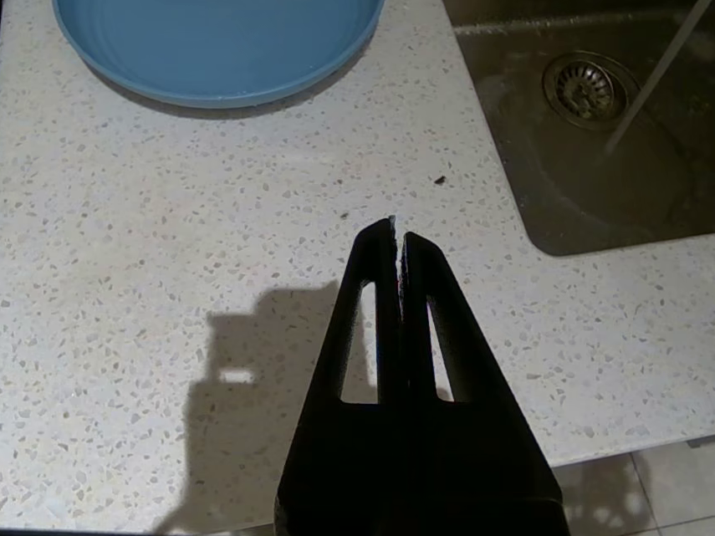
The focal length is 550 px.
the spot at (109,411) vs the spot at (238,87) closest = spot at (109,411)
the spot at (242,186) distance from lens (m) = 0.296
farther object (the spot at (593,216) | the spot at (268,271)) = spot at (593,216)
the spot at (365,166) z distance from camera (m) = 0.306
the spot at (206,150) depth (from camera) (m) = 0.304
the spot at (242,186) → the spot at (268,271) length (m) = 0.053
